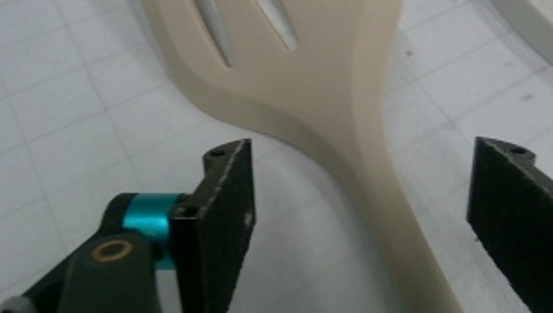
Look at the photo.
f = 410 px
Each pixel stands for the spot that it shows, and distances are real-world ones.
distance pixel (89, 111) and pixel (201, 141)
Spell it out. thirty-seven millimetres
camera to pixel (89, 111) longer than camera to pixel (375, 276)? Return a boolean. true
Please estimate how far pixel (212, 104) lies from pixel (310, 96). Spell it out. thirty-two millimetres
What's the straight distance from pixel (328, 92) over to pixel (373, 193)? Spell it out. thirty-three millimetres
I want to know how far pixel (201, 141) is from the camera. Spell it out. one hundred twenty-eight millimetres
What's the depth of pixel (310, 96) in this frame? Spell it out. one hundred twenty-one millimetres
